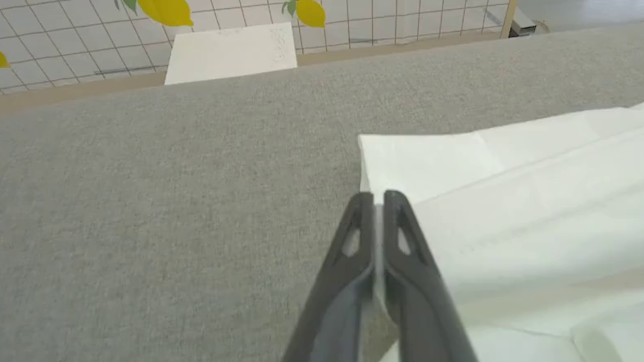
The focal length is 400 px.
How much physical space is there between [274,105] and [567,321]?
0.22 meters

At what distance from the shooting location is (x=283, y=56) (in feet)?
2.40

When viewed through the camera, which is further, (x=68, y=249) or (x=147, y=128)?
(x=147, y=128)

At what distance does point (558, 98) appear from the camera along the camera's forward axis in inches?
10.44

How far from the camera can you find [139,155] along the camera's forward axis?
275mm

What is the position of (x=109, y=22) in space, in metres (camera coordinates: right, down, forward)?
(-0.390, -0.292, 0.769)

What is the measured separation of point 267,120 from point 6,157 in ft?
0.60

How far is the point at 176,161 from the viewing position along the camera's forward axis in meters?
0.27

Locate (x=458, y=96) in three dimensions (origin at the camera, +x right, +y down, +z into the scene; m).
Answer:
(0.096, -0.061, 0.278)

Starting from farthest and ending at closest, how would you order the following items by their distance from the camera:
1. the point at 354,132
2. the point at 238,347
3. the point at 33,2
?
the point at 33,2 > the point at 354,132 > the point at 238,347

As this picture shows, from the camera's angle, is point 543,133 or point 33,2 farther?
point 33,2

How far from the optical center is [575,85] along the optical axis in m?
0.27

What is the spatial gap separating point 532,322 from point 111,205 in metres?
0.23

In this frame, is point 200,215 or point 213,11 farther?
point 213,11

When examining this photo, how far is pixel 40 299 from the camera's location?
20.9 centimetres

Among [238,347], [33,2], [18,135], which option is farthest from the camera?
[33,2]

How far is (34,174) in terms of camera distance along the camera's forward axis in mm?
276

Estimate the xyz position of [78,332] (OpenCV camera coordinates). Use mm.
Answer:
(-111, 69, 193)

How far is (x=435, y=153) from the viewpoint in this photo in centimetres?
22.6

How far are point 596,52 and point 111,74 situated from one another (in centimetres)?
85.6

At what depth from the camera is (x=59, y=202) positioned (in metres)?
0.25

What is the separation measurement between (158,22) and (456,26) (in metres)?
0.60

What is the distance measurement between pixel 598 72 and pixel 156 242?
321mm
